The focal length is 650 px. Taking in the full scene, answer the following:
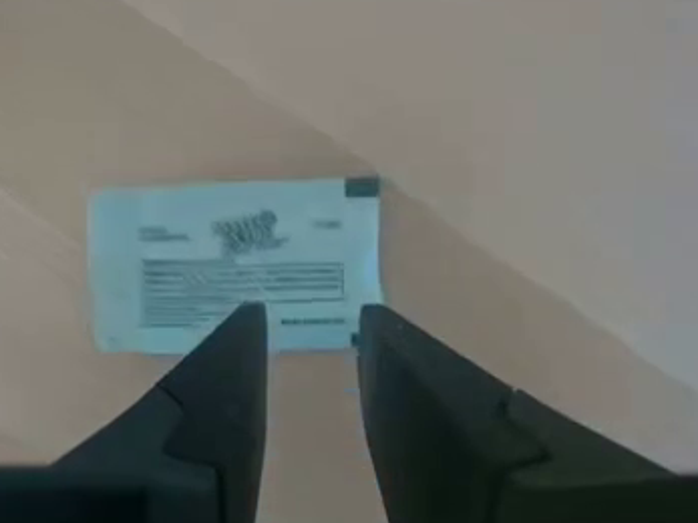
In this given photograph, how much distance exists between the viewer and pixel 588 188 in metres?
0.14

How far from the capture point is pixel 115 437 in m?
0.06

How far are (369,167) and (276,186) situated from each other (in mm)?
20

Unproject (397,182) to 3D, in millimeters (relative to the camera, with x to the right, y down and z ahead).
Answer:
(10, -17, 139)

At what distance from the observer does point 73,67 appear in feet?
0.44

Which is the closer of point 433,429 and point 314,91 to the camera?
point 433,429

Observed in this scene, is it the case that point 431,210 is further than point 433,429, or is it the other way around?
point 431,210

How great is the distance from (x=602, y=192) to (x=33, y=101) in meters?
0.12

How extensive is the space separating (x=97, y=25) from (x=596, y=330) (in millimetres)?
123

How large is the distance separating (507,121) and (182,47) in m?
0.07

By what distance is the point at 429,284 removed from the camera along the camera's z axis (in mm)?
140

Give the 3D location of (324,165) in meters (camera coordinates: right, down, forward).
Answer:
(-0.005, -0.020, 0.138)

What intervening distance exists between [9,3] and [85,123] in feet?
0.11

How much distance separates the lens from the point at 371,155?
0.456 feet

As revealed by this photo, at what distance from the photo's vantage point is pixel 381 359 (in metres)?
0.09

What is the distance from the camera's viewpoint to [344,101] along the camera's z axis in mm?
138

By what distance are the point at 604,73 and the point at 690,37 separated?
0.02 meters

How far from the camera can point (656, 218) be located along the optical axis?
0.14 meters

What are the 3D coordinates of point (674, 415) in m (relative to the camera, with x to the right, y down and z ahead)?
(0.064, 0.031, 0.144)

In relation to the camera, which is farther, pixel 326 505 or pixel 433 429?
pixel 326 505

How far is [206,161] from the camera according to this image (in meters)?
0.14
